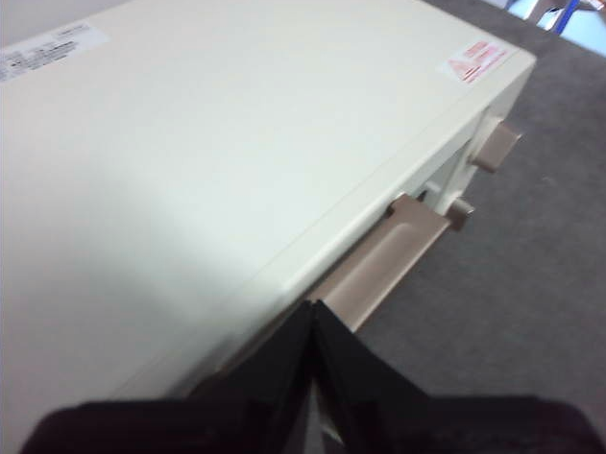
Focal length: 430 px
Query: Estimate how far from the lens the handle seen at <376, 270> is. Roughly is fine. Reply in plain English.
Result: By my estimate, the handle seen at <376, 270> is 19 centimetres from the camera.
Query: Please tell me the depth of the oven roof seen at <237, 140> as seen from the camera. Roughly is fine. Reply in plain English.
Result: From where the picture was taken, the oven roof seen at <237, 140> is about 21 centimetres away.
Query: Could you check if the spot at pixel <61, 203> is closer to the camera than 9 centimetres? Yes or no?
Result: no
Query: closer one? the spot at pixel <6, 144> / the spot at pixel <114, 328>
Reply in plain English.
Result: Between the spot at pixel <6, 144> and the spot at pixel <114, 328>, the one closer to the camera is the spot at pixel <114, 328>.
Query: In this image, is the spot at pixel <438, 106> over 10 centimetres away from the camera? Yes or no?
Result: yes
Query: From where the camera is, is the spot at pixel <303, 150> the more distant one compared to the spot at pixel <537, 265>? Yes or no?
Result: no
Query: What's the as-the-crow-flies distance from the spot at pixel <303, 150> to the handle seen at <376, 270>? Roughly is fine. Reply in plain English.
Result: Taking depth into account, the spot at pixel <303, 150> and the handle seen at <376, 270> are 7 centimetres apart.
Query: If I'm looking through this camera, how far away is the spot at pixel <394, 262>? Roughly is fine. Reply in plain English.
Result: Relative to the camera, the spot at pixel <394, 262> sits at a depth of 19 centimetres.
